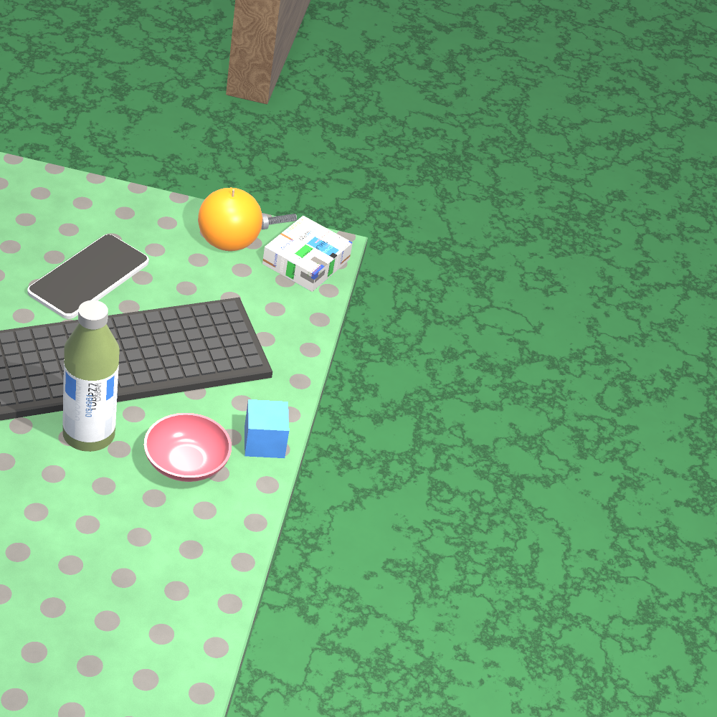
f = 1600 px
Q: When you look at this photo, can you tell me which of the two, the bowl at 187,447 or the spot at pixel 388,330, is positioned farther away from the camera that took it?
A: That's the spot at pixel 388,330.
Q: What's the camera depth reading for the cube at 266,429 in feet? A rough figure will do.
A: The cube at 266,429 sits about 6 feet away.
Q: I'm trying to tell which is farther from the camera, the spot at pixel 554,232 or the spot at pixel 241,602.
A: The spot at pixel 554,232 is farther.
